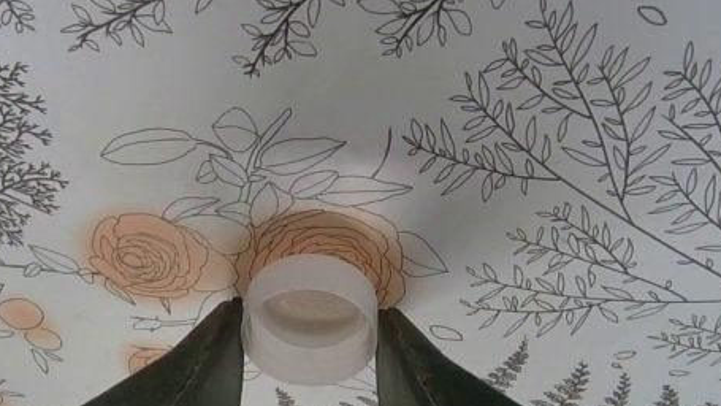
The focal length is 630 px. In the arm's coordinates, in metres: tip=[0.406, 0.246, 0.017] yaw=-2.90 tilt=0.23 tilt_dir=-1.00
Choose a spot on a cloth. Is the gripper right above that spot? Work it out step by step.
Cloth: pixel (599, 18)
Where the gripper would land: (309, 317)
Gap right in the picture ~ 0.050 m
Gap up in the picture ~ 0.071 m
Picture right, in the arm's axes = (cos(yaw), sin(yaw)) = (cos(-2.90), sin(-2.90)) = (-0.971, -0.239)
Picture up, in the arm's axes = (-sin(yaw), cos(yaw)) = (0.239, -0.971)
Move = gap right * picture right + gap up * picture up = 0.050 * (-0.971, -0.239) + 0.071 * (0.239, -0.971) = (-0.032, -0.081) m
Goal = tip + move = (0.406, 0.246) + (-0.032, -0.081) = (0.374, 0.165) m
Distance to move = sqrt((-0.032)**2 + (-0.081)**2) = 0.087 m
Lined up (within 0.02 m)? 0.087 >= 0.02, so no
